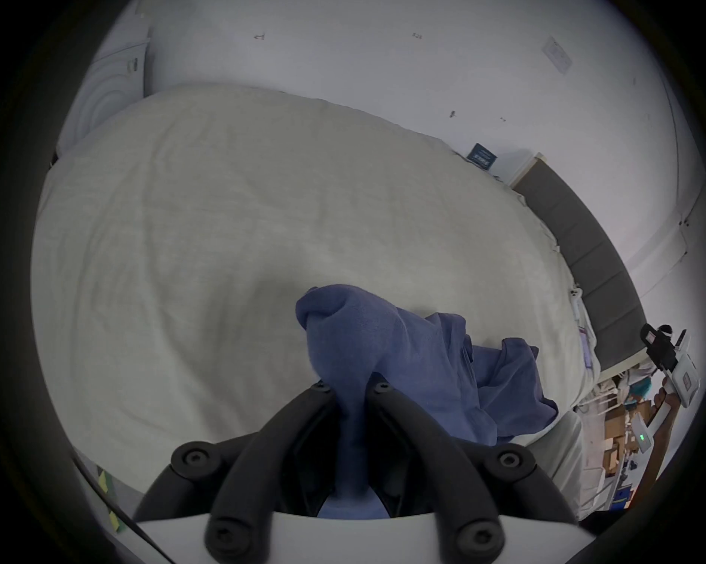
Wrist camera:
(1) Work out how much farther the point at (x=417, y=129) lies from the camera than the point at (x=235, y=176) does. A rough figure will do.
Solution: 59 centimeters
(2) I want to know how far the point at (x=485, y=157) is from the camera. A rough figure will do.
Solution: 93 centimeters
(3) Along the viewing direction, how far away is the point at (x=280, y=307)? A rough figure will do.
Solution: 20 centimeters
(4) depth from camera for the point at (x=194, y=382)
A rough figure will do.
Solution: 13 centimeters
